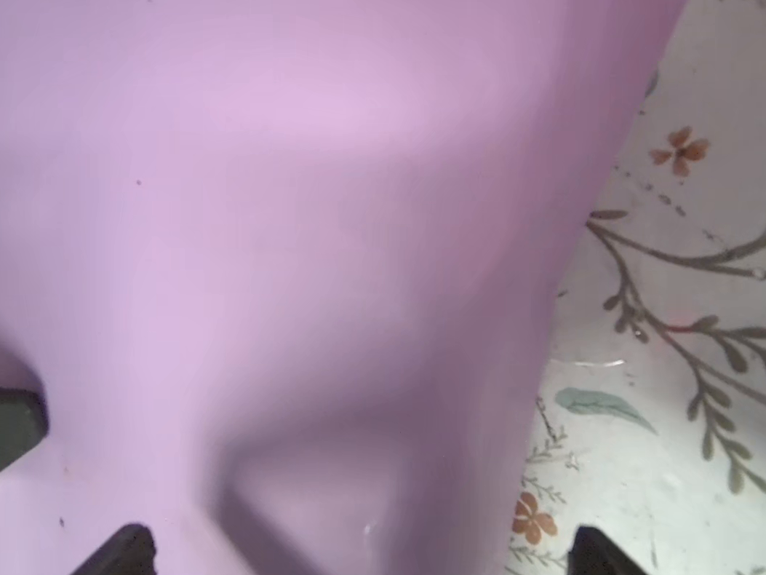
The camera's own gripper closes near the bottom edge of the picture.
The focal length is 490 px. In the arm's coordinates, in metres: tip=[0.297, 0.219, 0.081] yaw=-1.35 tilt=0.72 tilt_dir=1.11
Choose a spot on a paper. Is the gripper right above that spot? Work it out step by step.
Paper: pixel (290, 77)
Going straight down, the gripper lands at: (481, 442)
Error right in the image ~ -0.009 m
Error up in the image ~ 0.085 m
Image right, in the arm's axes = (cos(yaw), sin(yaw)) = (cos(-1.35), sin(-1.35)) = (0.219, -0.976)
Image up, in the arm's axes = (-sin(yaw), cos(yaw)) = (0.976, 0.219)
Move = error right * image right + error up * image up = -0.009 * (0.219, -0.976) + 0.085 * (0.976, 0.219) = (0.081, 0.027) m
New position = tip + move = (0.297, 0.219) + (0.081, 0.027) = (0.378, 0.246) m
Distance to move = sqrt(0.081**2 + 0.027**2) = 0.085 m
Lined up (within 0.02 m)? 0.085 >= 0.02, so no
